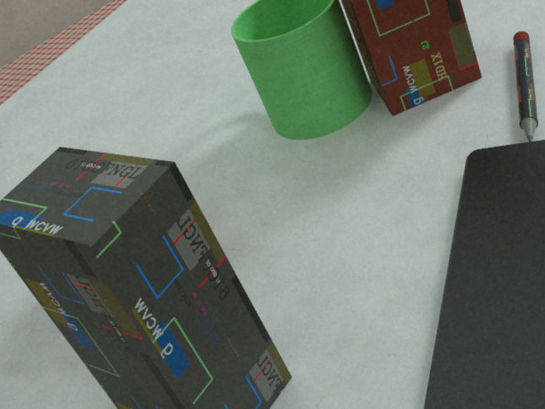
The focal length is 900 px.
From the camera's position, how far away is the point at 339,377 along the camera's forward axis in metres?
0.52

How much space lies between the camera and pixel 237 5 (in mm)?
1009

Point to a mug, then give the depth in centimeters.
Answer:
(303, 65), 69.1 centimeters

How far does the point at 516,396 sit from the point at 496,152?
21.0 cm

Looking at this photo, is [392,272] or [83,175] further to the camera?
[392,272]

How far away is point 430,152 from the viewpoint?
0.66 m

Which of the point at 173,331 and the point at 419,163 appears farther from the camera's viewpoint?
the point at 419,163

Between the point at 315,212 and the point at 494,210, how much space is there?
141 mm

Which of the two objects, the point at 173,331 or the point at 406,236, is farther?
the point at 406,236

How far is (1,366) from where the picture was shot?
0.65 m

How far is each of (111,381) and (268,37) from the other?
35.2 centimetres

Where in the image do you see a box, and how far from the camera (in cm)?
(137,283), 43.2 cm

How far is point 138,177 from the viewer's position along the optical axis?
1.445ft

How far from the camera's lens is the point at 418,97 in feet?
2.32

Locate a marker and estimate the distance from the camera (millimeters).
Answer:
[525, 84], 654 millimeters

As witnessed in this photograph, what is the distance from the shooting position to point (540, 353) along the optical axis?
1.516 ft

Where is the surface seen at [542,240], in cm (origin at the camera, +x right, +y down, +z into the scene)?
(15.9, 2.1, 52.5)

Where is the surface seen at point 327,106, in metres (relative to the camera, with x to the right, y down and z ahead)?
(0.044, -0.078, 0.713)

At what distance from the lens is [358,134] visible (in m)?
0.71

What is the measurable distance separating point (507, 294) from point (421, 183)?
14.7 centimetres
